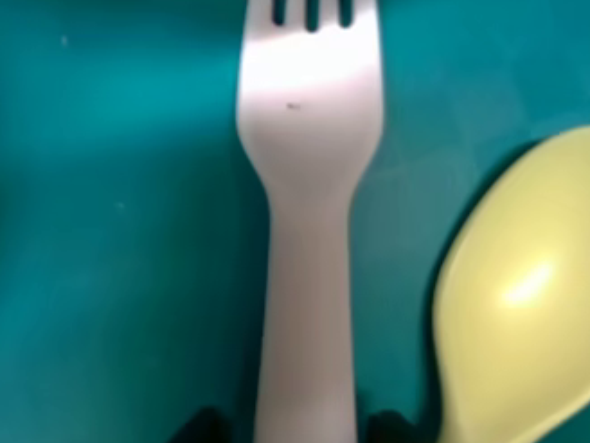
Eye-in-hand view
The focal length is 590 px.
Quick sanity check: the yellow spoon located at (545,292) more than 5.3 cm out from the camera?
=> yes
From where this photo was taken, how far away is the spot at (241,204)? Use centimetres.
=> 10.8 cm
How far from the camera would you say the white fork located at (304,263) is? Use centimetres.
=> 9.7 cm
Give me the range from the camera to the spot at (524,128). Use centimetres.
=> 11.2 cm
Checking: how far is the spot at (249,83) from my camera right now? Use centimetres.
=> 10.2 cm
